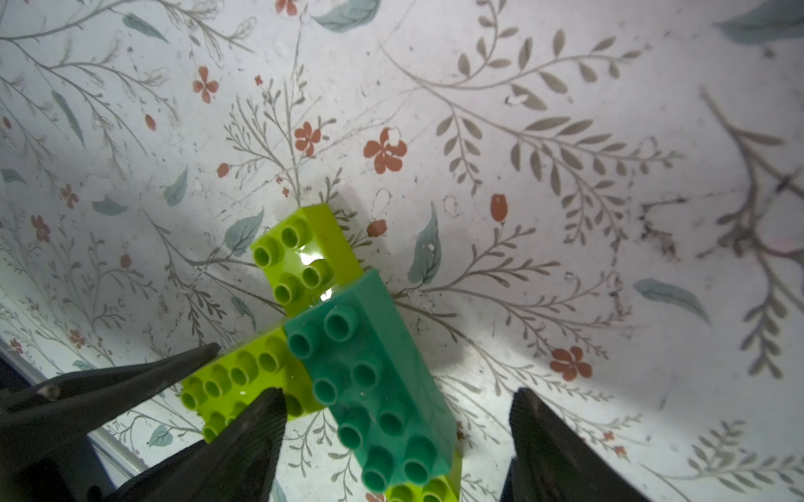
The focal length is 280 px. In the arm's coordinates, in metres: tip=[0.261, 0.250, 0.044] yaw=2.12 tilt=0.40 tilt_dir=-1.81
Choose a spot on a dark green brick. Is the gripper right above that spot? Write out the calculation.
Dark green brick: at (374, 382)
Spot straight below the gripper: (400, 406)
Offset right in the image: about -0.006 m
Offset up in the image: about 0.014 m
Image right, in the arm's axes = (cos(yaw), sin(yaw)) = (cos(2.12), sin(2.12)) = (-0.522, 0.853)
Image up, in the arm's axes = (-sin(yaw), cos(yaw)) = (-0.853, -0.522)
Move = offset right * image right + offset up * image up = -0.006 * (-0.522, 0.853) + 0.014 * (-0.853, -0.522) = (-0.009, -0.012) m
Target = tip + move = (0.261, 0.250) + (-0.009, -0.012) = (0.252, 0.238) m
Length of the move = sqrt((-0.009)^2 + (-0.012)^2) = 0.015 m
Lined up (within 0.02 m)? 0.015 < 0.02, so yes
